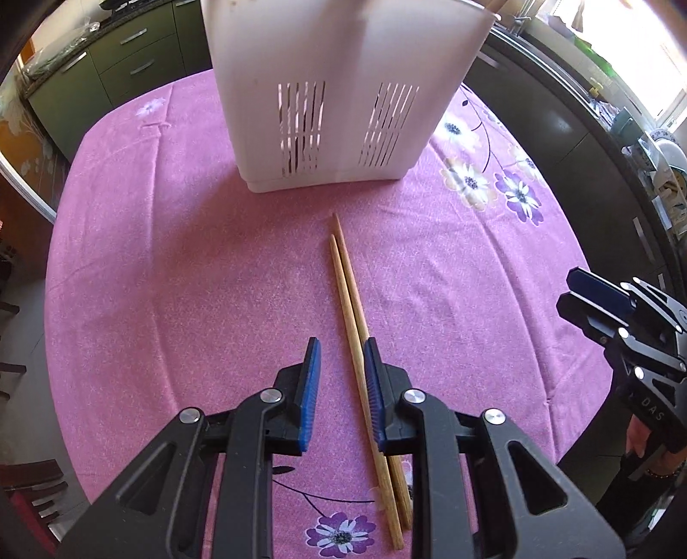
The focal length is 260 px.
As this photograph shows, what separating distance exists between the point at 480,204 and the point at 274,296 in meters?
0.197

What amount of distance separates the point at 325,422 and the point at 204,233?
153mm

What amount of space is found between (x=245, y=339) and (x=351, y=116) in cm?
14.8

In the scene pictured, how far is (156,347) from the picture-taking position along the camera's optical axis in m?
0.142

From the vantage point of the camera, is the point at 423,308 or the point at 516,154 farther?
the point at 516,154

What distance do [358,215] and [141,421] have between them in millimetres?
219

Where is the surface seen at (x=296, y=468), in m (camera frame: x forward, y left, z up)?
(0.132, 0.027, -0.115)

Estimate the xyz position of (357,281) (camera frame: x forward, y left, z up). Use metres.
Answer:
(0.175, -0.011, 0.000)

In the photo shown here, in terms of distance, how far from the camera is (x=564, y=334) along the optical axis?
7.35 inches

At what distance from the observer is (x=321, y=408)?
0.147 metres

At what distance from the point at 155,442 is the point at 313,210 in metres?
0.172

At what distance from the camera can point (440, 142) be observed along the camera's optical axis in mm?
236

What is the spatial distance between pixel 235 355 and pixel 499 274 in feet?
0.689

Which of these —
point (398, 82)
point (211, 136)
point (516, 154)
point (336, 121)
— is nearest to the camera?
point (398, 82)

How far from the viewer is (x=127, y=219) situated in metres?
0.167

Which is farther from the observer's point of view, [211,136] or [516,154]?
[516,154]

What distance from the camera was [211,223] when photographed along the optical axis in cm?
17.5

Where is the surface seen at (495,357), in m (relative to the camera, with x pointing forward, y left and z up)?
(0.171, -0.118, -0.058)

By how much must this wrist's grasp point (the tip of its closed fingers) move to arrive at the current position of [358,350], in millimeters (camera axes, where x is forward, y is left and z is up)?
(27, -11, -7)

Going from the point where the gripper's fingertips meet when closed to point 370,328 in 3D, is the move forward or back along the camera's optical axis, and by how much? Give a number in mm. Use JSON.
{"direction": "forward", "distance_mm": 36}

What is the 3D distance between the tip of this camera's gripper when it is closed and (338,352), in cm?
3.0

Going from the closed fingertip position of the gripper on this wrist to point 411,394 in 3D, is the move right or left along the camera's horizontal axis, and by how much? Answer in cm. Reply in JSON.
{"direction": "right", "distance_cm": 2.3}

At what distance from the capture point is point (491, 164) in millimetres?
239

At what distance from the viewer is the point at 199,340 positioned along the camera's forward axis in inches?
5.89

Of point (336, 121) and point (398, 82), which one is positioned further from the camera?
point (336, 121)

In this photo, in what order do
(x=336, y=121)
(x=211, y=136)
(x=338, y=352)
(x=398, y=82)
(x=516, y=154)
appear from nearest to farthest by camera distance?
1. (x=398, y=82)
2. (x=336, y=121)
3. (x=338, y=352)
4. (x=211, y=136)
5. (x=516, y=154)

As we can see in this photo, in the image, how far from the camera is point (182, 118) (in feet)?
0.686
